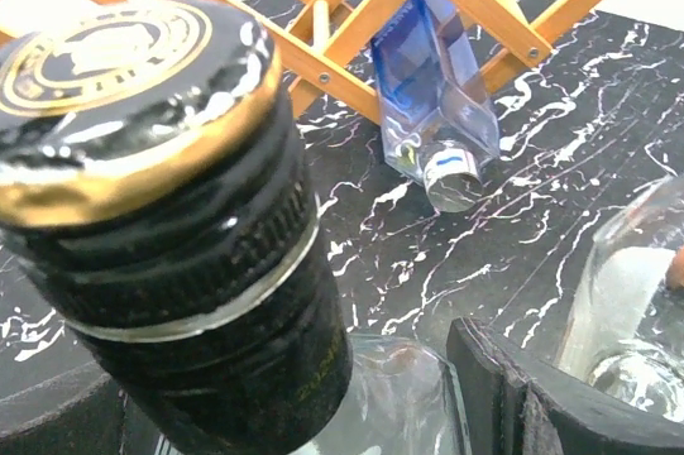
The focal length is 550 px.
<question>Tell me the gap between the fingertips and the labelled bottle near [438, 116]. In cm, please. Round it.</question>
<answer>23</answer>
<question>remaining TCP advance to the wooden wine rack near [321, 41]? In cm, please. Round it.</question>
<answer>31</answer>
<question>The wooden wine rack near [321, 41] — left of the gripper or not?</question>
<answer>Yes</answer>
